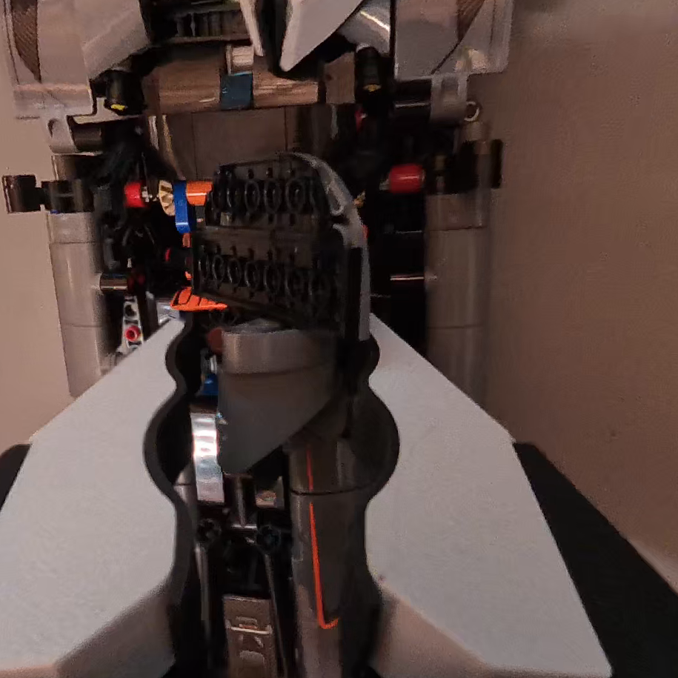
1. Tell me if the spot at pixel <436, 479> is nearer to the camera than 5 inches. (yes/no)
Yes.
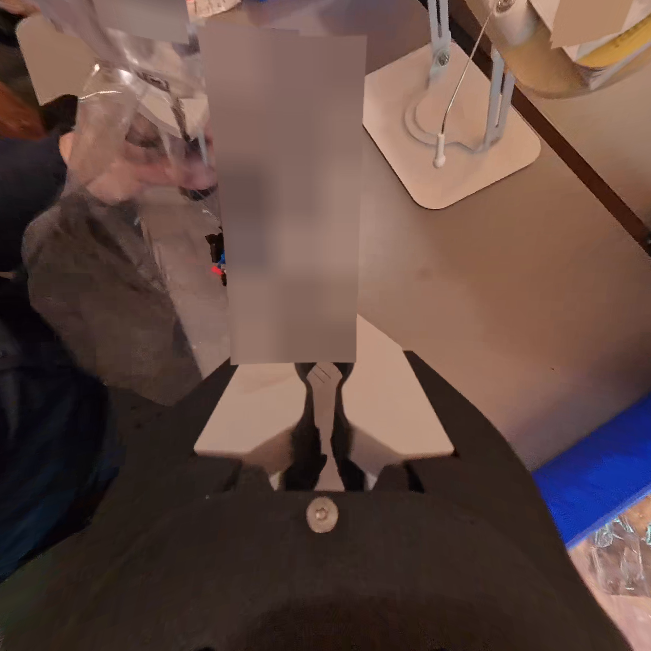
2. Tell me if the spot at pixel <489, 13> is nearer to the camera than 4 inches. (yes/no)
No.
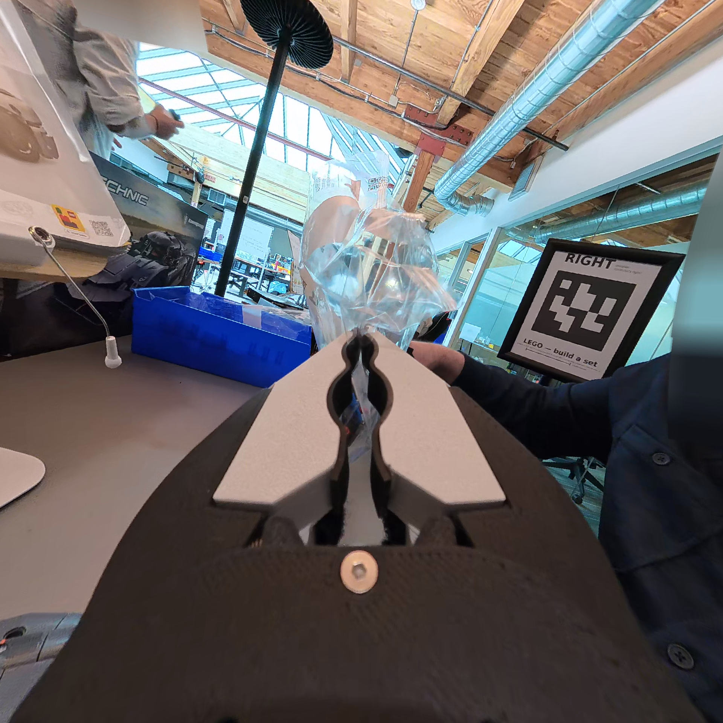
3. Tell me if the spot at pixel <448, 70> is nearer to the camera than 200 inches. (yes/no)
Yes.
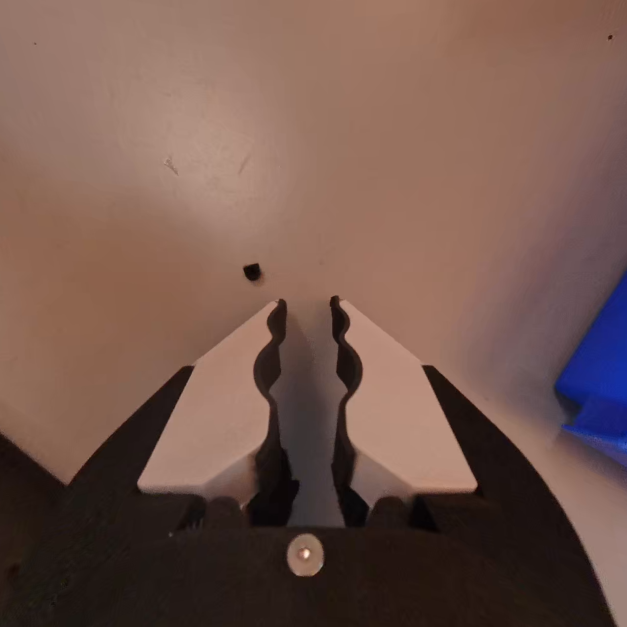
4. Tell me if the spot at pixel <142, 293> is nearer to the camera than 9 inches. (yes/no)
Yes.
